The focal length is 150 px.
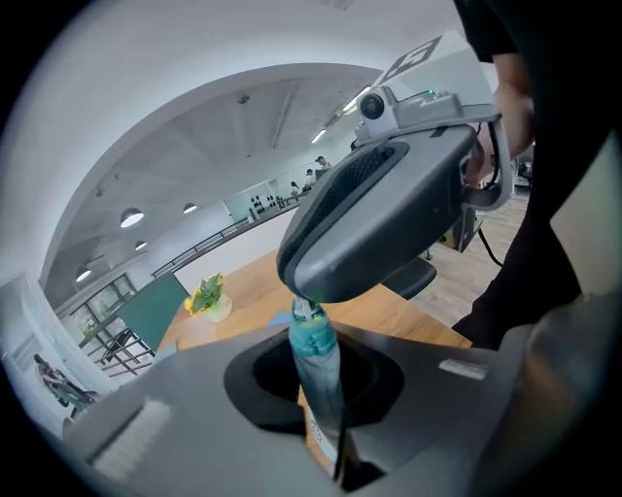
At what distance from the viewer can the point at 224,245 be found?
86.3cm

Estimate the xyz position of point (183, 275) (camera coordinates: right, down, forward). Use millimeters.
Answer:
(-867, 185, 795)

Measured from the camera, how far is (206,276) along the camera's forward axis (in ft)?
2.804

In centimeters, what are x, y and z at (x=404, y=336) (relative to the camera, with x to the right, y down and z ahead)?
(17.6, 16.8, 22.5)

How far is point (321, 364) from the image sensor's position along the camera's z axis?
0.059 metres

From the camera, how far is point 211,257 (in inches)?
33.30

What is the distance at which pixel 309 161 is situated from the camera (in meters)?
5.152

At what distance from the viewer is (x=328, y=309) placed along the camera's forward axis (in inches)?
14.65

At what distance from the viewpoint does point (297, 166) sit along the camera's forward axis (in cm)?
509.7

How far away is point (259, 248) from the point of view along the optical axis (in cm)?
95.0

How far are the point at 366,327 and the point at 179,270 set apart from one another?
1.121 m

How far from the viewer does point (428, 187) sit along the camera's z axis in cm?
3.8

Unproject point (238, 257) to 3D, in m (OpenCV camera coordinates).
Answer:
(-0.484, 0.066, 0.911)
